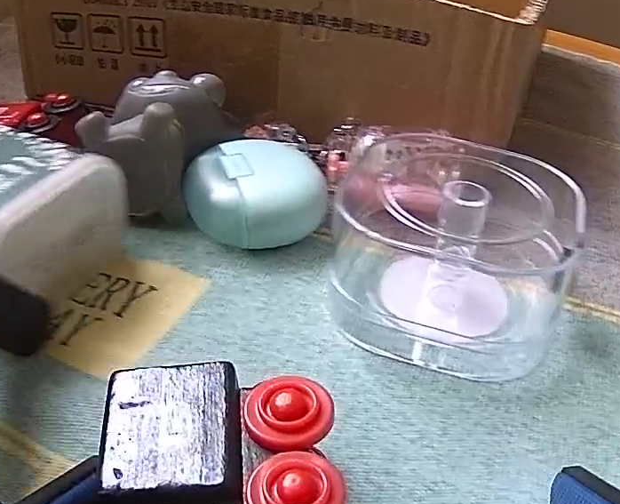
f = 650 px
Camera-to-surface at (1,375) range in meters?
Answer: approximately 0.18 m
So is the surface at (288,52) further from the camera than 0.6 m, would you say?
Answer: no
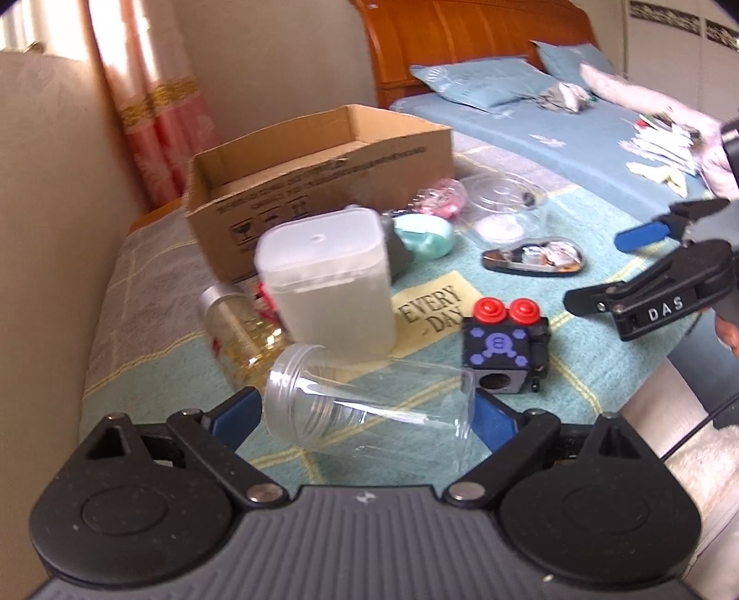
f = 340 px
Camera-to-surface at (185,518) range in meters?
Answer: approximately 0.05 m
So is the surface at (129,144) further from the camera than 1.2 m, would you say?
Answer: no
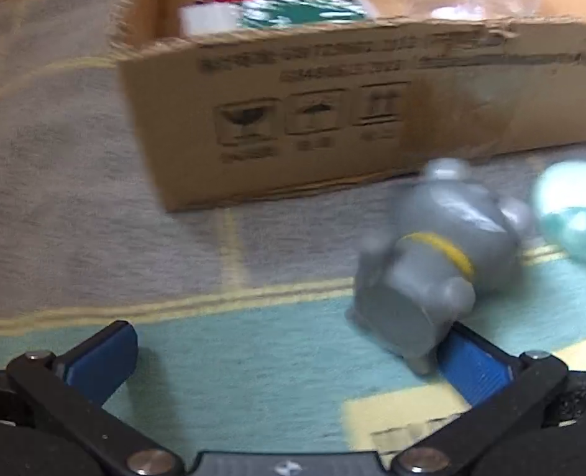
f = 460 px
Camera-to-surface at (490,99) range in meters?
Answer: approximately 0.17 m
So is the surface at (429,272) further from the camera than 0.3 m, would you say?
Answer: no
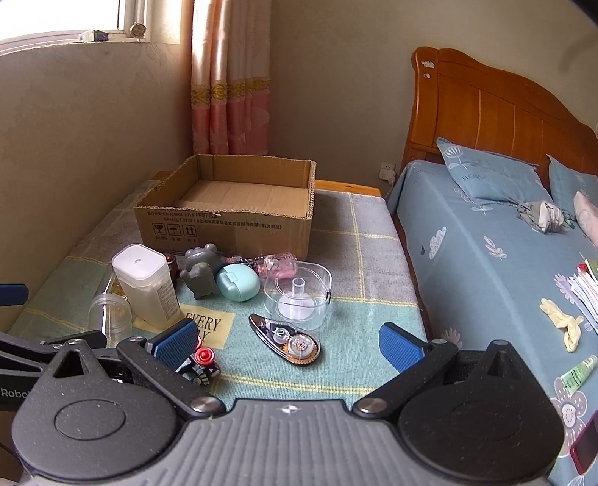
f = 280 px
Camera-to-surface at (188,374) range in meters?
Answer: approximately 0.23 m
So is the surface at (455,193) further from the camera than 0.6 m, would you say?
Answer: yes
